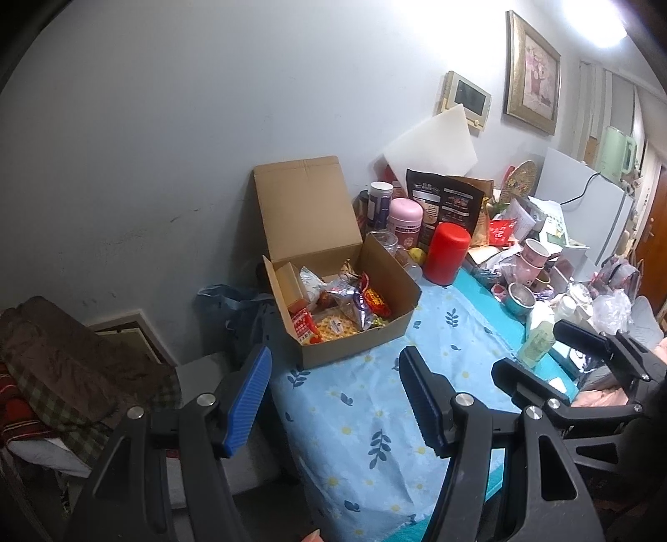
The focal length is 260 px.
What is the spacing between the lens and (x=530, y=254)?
1.803 feet

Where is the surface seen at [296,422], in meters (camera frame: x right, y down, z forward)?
(-0.062, 0.240, 0.389)

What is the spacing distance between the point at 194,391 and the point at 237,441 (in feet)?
2.61

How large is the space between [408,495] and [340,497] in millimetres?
104

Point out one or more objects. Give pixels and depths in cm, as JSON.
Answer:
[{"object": "red canister", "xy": [446, 254], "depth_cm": 60.9}, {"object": "open cardboard box", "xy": [359, 346], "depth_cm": 47.5}, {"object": "green bottle", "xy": [538, 338], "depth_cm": 41.6}, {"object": "blue flowered cloth", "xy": [375, 417], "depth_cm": 39.4}]

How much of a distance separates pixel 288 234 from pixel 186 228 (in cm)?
29.5

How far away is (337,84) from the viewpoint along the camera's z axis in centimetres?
50.1

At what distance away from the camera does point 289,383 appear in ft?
1.45

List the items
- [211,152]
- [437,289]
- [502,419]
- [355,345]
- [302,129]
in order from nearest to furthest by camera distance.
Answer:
1. [502,419]
2. [355,345]
3. [211,152]
4. [302,129]
5. [437,289]

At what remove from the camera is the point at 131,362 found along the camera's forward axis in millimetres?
642

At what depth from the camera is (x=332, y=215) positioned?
2.014ft

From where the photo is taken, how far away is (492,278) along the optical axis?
631 millimetres

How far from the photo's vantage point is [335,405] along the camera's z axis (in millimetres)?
410

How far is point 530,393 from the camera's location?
3.58 inches

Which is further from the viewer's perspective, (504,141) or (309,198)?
(504,141)

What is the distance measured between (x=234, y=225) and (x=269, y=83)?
388mm

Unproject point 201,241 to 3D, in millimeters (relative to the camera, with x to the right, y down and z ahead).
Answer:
(-365, -113, 640)

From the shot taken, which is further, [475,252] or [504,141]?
[504,141]
